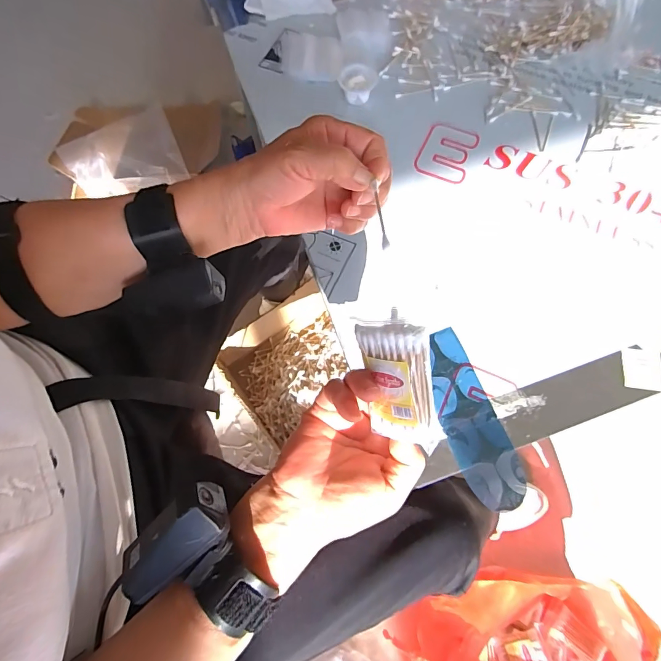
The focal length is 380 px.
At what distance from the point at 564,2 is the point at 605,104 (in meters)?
0.19

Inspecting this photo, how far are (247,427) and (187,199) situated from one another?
25.91 inches

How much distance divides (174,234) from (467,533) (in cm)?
37.5

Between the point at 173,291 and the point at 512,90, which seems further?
the point at 512,90

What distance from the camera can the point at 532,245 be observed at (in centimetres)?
47.7

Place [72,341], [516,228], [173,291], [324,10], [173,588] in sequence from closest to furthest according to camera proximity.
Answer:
[173,588], [173,291], [72,341], [516,228], [324,10]

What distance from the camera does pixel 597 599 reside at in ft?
2.21

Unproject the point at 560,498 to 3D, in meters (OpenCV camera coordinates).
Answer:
(0.481, 0.351, 0.803)

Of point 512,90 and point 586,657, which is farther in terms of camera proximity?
point 586,657

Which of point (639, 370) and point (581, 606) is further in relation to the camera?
point (581, 606)

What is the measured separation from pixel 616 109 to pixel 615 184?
12.6 cm

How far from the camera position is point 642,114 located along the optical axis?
52.7 cm

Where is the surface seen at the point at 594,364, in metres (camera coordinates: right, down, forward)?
(0.293, 0.038, 0.426)

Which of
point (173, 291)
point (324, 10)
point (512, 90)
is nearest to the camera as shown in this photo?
point (173, 291)

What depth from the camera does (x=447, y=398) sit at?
0.42 m

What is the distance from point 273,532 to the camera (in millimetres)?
240

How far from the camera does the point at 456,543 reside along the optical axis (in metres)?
0.36

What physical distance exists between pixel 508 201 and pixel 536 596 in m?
0.63

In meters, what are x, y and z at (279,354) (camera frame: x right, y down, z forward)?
(-0.117, 0.055, 0.875)

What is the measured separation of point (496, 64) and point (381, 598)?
68.9cm

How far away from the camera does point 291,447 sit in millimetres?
261

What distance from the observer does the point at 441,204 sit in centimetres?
49.8

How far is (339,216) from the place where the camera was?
11.41 inches
